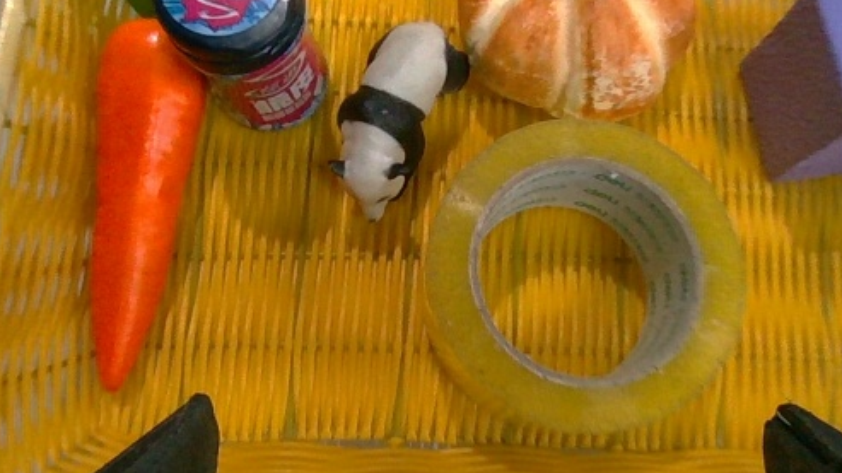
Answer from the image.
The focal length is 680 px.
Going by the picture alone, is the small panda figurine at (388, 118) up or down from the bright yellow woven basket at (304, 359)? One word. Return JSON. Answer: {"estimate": "up"}
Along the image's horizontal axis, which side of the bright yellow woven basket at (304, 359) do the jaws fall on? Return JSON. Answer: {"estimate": "right"}
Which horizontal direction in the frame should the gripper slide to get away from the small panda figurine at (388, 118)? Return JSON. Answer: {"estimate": "right"}
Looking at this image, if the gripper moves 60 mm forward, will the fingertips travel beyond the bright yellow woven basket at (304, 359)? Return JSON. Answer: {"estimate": false}
